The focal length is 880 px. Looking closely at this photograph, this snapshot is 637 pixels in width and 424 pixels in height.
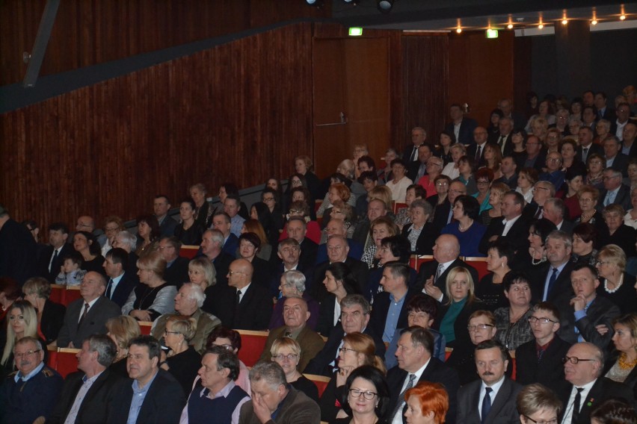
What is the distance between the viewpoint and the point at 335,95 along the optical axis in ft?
40.3

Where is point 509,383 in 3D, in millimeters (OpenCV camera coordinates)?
(966, 868, 4465)

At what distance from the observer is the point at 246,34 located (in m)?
10.7

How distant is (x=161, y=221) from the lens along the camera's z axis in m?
8.66

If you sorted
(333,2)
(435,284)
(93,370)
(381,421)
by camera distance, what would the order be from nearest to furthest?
(381,421) → (93,370) → (435,284) → (333,2)

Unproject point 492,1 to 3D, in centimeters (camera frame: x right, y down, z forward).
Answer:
(205, -249, 1041)

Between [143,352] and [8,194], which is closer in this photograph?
[143,352]

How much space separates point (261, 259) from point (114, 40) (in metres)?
3.35

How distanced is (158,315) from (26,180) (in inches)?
109

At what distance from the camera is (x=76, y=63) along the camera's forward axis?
8711 mm

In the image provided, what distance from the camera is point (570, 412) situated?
173 inches

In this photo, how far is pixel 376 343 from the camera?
5109 millimetres

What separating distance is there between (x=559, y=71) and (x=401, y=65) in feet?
7.76

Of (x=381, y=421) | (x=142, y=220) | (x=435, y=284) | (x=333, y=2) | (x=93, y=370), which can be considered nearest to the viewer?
(x=381, y=421)

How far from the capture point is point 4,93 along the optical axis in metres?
8.14

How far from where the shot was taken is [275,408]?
14.2ft

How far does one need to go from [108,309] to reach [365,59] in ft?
23.8

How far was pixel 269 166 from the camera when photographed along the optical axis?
442 inches

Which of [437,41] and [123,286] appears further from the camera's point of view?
[437,41]

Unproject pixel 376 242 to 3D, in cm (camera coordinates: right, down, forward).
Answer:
(45, 23, 682)

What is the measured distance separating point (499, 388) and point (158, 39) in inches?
252

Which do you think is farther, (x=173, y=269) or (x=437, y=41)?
(x=437, y=41)

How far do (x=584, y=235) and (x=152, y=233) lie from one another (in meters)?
3.84
